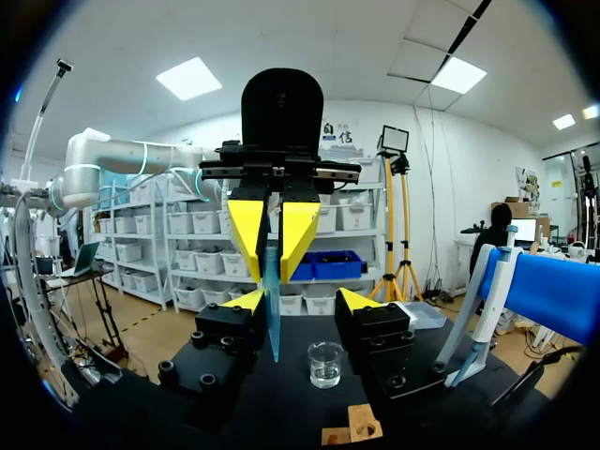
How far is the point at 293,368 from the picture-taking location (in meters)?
0.339

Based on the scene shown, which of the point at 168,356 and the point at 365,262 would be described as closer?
the point at 168,356

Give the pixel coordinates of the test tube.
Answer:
(272, 320)

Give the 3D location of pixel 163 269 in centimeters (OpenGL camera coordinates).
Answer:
(-182.7, -65.9, -204.9)

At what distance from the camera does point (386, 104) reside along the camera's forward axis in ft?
7.279

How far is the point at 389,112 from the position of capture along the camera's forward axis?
2.215m

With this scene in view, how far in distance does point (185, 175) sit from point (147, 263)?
8.332 ft

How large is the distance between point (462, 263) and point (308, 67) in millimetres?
3078

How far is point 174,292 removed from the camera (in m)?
1.886

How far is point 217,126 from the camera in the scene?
2411mm

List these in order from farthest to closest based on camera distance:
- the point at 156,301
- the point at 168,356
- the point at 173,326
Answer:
the point at 156,301, the point at 173,326, the point at 168,356

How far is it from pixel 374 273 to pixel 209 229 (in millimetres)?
1696

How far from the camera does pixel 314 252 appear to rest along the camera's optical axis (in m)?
2.239

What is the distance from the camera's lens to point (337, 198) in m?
1.874

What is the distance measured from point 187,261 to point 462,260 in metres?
3.466

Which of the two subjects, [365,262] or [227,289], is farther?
[227,289]

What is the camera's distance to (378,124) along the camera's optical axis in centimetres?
222.8

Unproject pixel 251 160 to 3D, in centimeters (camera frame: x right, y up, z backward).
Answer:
(-4.6, 5.2, -16.8)
